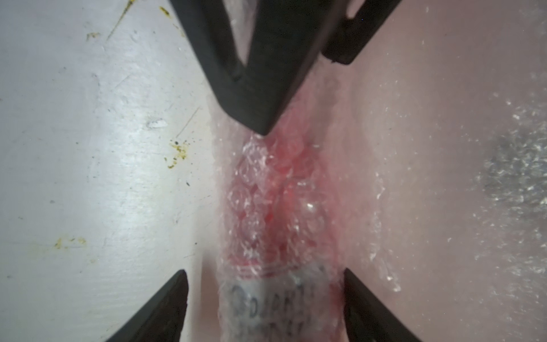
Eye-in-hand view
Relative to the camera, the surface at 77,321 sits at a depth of 10.6 centimeters.
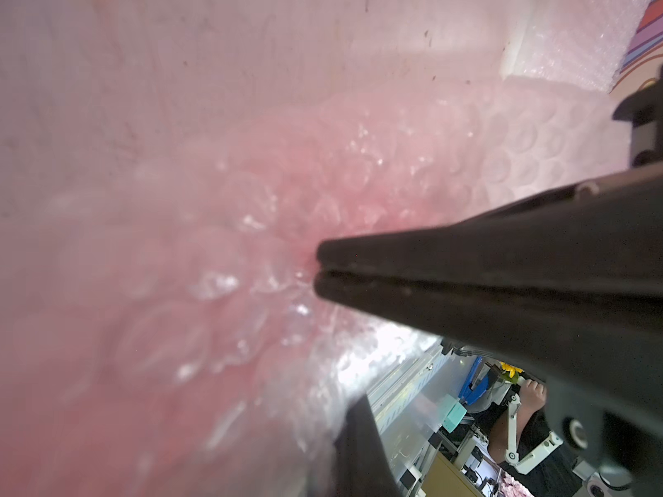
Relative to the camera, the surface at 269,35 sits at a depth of 7.5 centimeters.
